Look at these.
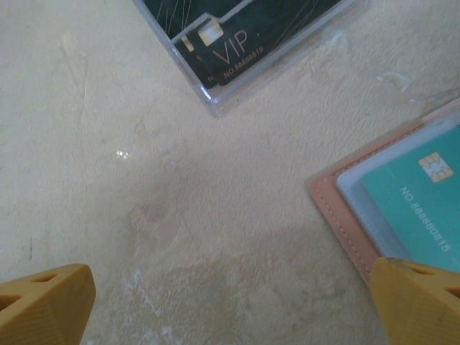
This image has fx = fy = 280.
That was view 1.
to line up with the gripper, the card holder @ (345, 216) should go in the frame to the left.
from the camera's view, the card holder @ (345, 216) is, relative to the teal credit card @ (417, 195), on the left.
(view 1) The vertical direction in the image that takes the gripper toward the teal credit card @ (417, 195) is up.
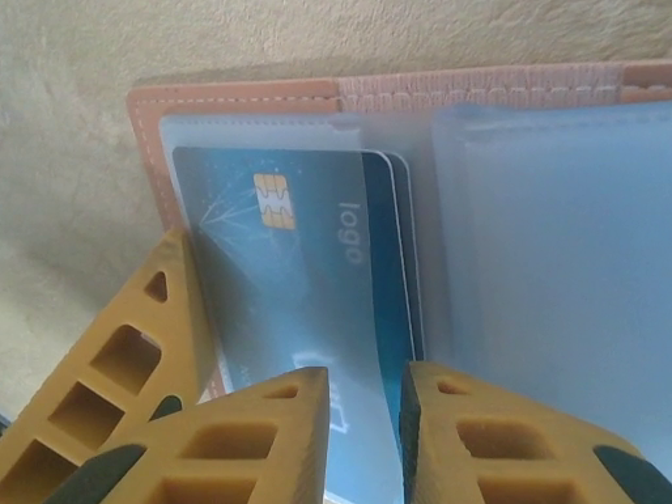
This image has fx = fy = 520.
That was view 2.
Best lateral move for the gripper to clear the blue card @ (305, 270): right.
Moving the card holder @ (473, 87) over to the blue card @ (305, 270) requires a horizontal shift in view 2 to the left.
